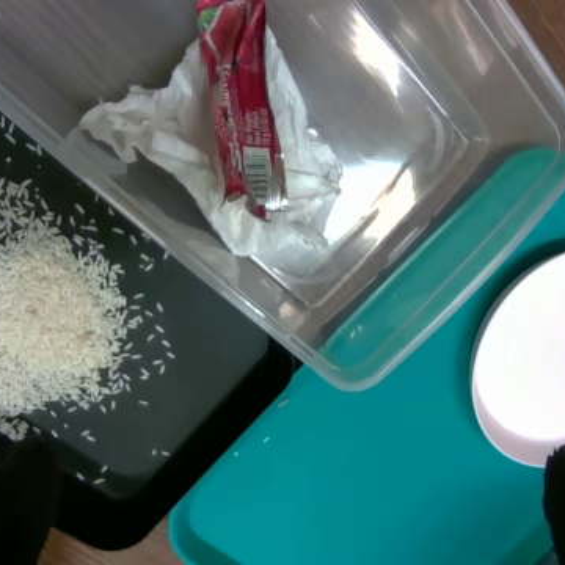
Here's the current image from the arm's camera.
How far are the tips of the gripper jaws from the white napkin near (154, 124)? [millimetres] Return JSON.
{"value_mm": 219}

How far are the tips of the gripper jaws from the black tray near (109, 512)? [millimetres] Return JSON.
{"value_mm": 324}

